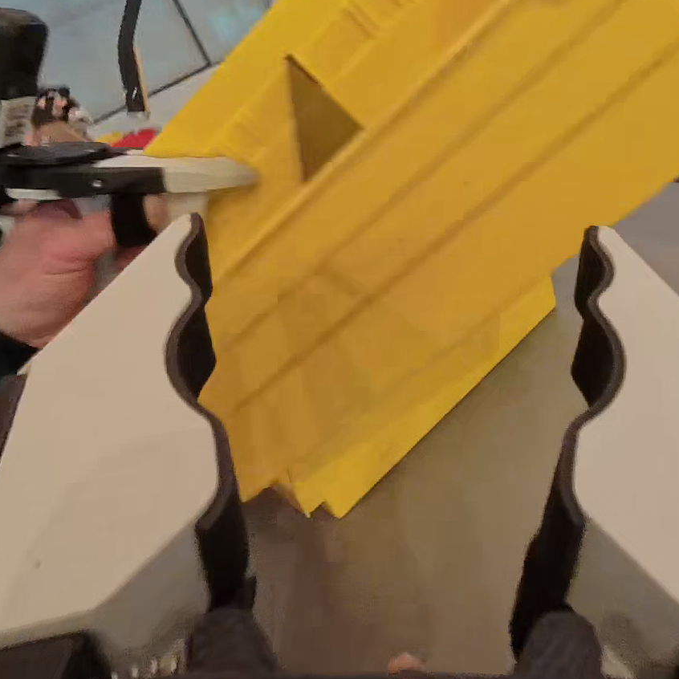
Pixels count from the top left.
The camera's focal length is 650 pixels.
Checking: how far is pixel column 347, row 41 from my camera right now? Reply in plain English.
Pixel column 347, row 41 sits about 36.0 centimeters away.

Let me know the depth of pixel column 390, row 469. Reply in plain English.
About 48.4 centimeters.

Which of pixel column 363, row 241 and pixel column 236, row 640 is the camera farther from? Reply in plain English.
Pixel column 363, row 241 is further.

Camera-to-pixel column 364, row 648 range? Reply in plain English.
It's about 38.0 centimeters away.

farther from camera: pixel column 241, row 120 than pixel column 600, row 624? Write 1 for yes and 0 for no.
1

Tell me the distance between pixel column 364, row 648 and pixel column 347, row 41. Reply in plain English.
Around 34.5 centimeters, point to point.

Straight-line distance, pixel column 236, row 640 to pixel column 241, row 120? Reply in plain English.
They're about 36.6 centimeters apart.

